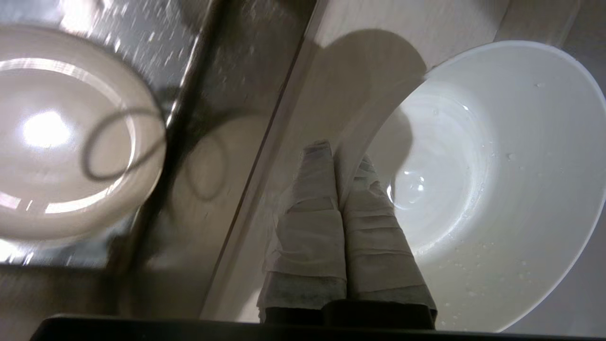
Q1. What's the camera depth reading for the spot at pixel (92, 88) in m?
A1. Around 0.296 meters.

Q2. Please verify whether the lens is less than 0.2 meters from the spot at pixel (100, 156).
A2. No

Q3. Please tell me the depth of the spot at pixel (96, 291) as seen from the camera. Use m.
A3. That's 0.330 meters.

